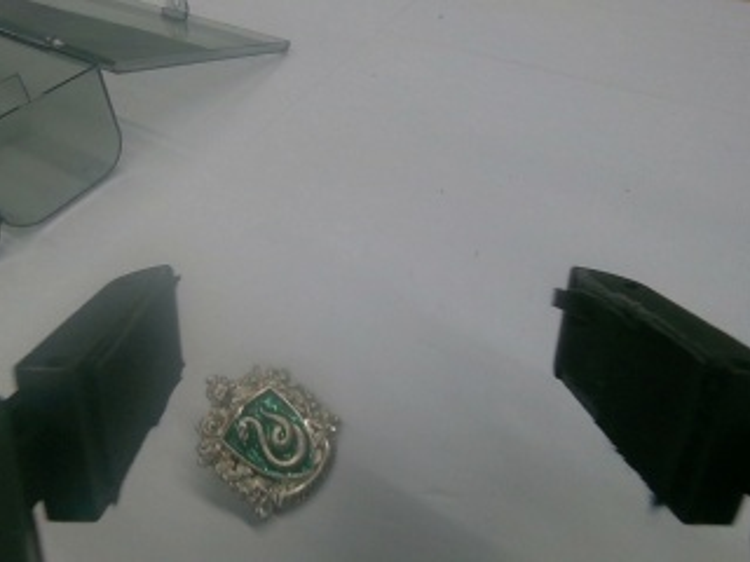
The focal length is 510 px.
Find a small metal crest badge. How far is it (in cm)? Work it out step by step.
Location: (268, 427)
Endpoints: (207, 383), (315, 482)
Size in the image = sqrt((315 - 207)^2 + (482 - 383)^2) = 147 px
Real size: about 3.9 cm
Depth = focal length * real size / size in the image = 510 * 3.9 / 147 = 13.5 cm
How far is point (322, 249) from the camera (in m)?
0.189
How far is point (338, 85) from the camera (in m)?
0.267
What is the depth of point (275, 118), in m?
0.247
